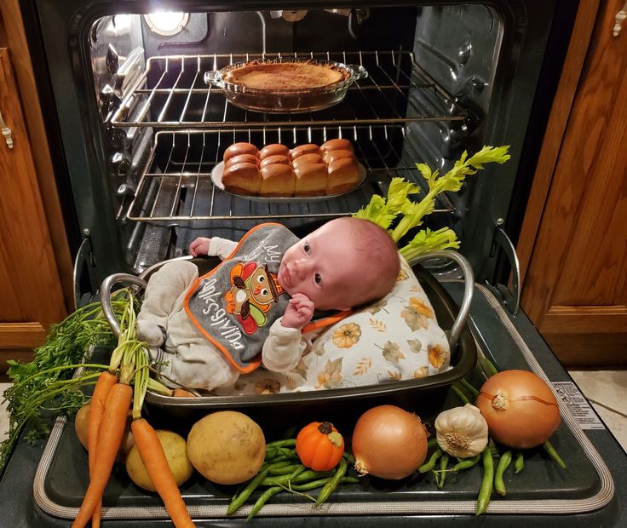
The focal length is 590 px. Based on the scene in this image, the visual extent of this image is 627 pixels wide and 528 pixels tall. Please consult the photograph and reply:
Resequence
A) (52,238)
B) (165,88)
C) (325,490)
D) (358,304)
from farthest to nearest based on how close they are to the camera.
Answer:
(165,88)
(52,238)
(358,304)
(325,490)

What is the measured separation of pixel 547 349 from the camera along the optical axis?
1.24m

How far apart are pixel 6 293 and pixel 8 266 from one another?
0.09m

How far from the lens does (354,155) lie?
5.50 feet

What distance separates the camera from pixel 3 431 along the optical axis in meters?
1.49

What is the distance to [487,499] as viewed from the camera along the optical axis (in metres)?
0.91

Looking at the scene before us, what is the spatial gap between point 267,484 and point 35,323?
2.79 feet

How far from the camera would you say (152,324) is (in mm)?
1034

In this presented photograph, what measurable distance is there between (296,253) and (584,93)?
0.69 metres

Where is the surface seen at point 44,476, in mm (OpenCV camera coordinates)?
(-423, 334, 933)

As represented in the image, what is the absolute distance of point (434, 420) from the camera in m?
1.02

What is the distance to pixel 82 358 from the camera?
1.13 m

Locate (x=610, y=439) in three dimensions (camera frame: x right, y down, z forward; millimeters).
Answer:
(539, 320, 1078)

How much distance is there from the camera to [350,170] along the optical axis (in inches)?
61.2

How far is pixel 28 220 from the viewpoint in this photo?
1.28m

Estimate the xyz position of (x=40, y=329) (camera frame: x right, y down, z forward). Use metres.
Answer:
(-0.68, 0.16, 1.48)

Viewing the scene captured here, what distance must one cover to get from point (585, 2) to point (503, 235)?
482mm

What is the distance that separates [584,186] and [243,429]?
0.95m

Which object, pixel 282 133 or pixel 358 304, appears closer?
pixel 358 304

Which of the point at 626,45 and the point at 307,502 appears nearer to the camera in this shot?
the point at 307,502

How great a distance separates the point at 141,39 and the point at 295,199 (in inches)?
23.8

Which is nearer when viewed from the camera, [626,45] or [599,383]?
[626,45]

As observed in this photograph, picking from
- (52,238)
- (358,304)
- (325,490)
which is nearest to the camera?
(325,490)
